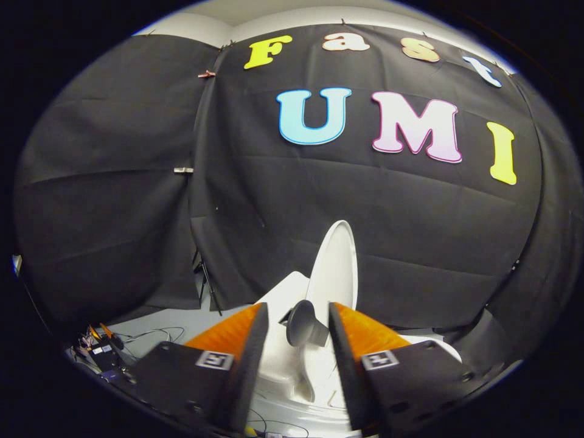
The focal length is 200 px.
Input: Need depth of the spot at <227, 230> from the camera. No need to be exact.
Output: 1.09 m
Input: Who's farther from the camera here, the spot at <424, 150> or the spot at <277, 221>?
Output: the spot at <277, 221>
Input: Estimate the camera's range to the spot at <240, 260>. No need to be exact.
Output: 1.13 m
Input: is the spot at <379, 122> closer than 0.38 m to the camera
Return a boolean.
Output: false
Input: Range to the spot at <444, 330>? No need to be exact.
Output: 0.76 m
